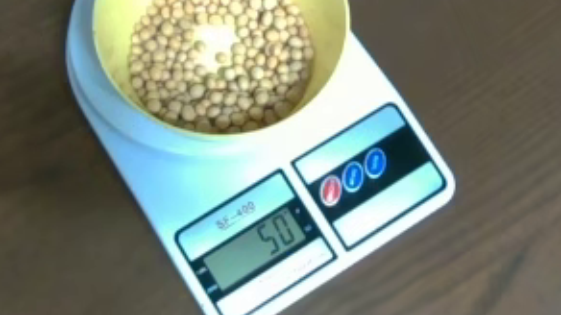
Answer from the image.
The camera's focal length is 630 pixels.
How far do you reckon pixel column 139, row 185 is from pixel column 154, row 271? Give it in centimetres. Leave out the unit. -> 4.8
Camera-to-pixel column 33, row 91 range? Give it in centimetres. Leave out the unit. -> 35.4
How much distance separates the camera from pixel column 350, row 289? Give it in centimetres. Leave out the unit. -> 34.0
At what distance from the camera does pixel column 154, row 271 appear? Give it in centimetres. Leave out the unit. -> 33.0
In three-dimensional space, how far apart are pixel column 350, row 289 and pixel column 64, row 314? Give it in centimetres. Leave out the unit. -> 15.3
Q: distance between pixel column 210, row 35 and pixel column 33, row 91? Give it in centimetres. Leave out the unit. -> 11.6
